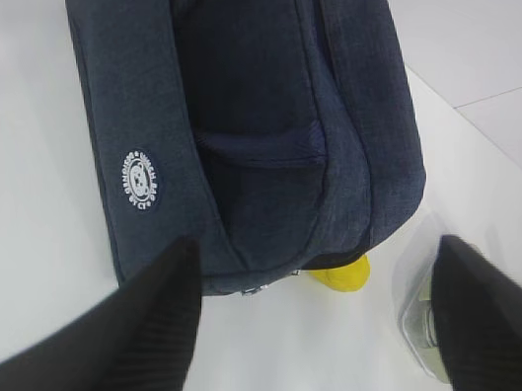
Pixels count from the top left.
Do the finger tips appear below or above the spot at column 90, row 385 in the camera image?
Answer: Above
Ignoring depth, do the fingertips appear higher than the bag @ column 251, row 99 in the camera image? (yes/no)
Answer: No
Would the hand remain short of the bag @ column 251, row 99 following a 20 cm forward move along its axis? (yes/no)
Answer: No
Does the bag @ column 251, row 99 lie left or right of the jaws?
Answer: Left
